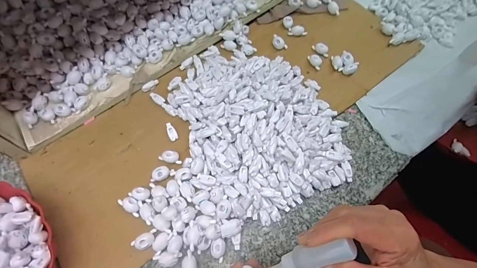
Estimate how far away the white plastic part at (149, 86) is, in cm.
43.7
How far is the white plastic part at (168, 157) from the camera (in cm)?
38.0
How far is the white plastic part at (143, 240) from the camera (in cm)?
33.1
